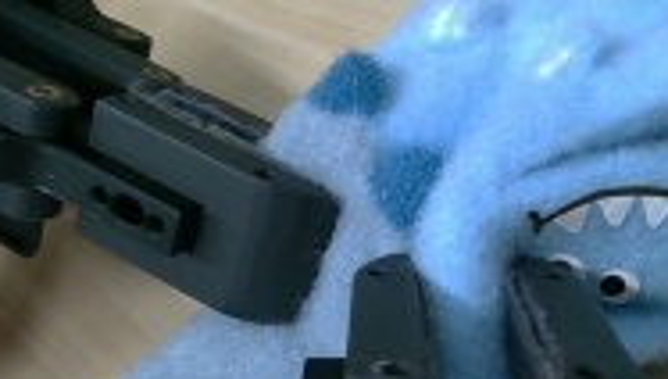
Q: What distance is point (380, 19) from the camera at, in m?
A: approx. 0.187m
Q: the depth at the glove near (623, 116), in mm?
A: approx. 88mm
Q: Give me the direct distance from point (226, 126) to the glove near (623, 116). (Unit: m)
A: approx. 0.064m
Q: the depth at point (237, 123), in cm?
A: approx. 13.0cm
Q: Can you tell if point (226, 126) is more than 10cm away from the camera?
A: yes
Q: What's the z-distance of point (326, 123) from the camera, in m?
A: approx. 0.124m
